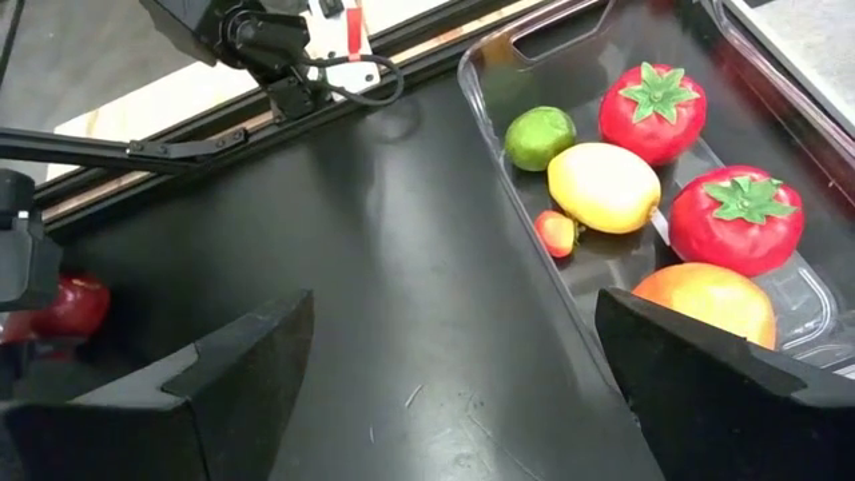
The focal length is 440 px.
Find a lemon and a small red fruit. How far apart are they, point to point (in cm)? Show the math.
Lemon: at (604, 187), depth ≈ 28.4 cm
Small red fruit: at (557, 233), depth ≈ 30.2 cm
Difference across the image ≈ 3.9 cm
Depth difference = 30.2 - 28.4 = 1.8 cm
Total distance = √(difference across the image² + depth difference²) = √(3.9² + 1.8²) = 4.3 cm
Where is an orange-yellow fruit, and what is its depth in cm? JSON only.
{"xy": [706, 301], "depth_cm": 21.9}
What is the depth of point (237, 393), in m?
0.07
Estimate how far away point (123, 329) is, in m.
0.41
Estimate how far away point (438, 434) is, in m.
0.30
